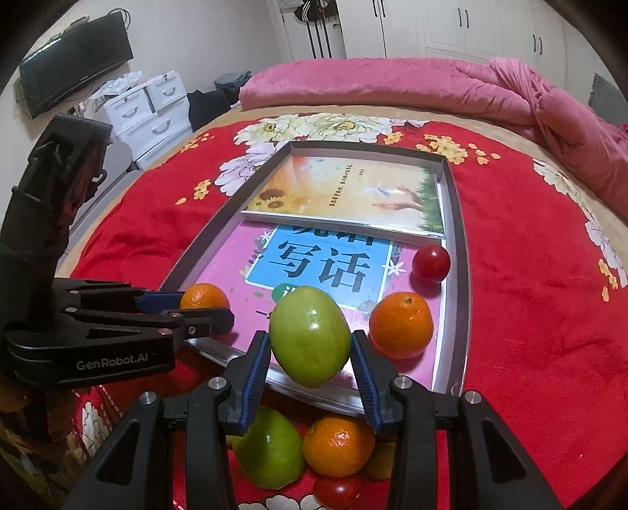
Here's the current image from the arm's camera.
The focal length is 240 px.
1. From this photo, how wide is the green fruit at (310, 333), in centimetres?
Best guess: 3.9 centimetres.
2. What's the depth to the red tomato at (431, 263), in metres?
I'd estimate 0.160 metres.
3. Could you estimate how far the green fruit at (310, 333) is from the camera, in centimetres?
About 10.0 centimetres.
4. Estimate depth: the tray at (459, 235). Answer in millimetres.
The tray at (459, 235) sits about 175 millimetres away.
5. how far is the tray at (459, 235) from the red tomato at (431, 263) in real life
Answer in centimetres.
That's roughly 4.8 centimetres.
